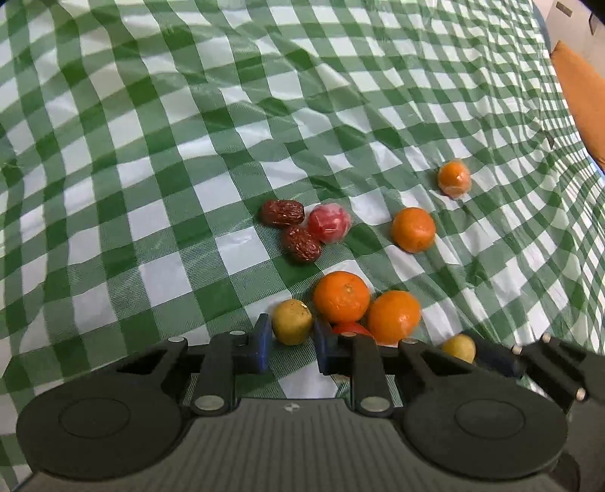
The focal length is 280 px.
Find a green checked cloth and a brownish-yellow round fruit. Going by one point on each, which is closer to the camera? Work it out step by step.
Green checked cloth: pixel (152, 123), depth ~ 22.9 cm
Brownish-yellow round fruit: pixel (293, 318), depth ~ 14.4 cm
Comparison: 14.4 < 22.9
Closer to the camera: brownish-yellow round fruit
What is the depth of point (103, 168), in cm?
21.5
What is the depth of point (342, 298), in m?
0.17
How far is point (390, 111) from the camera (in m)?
0.29
